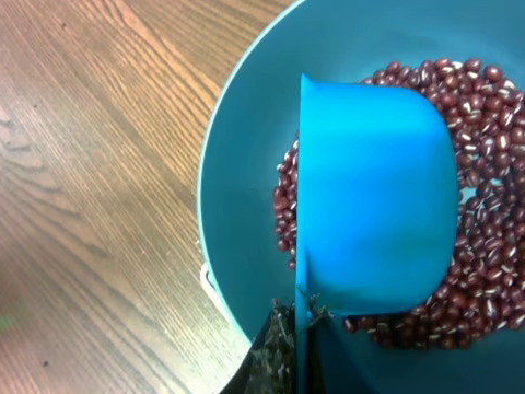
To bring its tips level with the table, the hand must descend 13.5 cm.
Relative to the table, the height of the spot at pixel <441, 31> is 6.4 cm.
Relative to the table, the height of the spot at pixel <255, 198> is 6.8 cm.
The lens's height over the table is 22.7 cm.
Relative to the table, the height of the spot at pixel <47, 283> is 0.0 cm.
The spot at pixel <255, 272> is 7.9 cm above the table.
